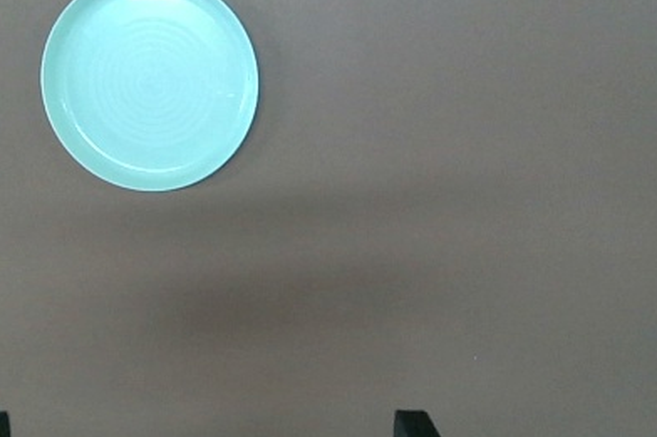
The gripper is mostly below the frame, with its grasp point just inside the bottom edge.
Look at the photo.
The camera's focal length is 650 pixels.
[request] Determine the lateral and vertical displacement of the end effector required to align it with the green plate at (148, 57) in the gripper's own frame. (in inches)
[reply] 2.9 inches left, then 5.2 inches up.
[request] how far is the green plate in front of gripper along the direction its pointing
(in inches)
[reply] 16.0 inches.
